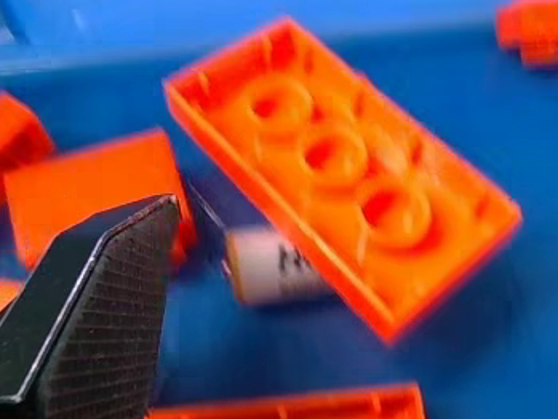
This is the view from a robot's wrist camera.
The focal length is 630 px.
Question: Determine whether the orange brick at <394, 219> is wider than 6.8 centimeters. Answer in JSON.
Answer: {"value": false}

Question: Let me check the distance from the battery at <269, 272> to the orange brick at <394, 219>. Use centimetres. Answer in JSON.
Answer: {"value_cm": 2.5}

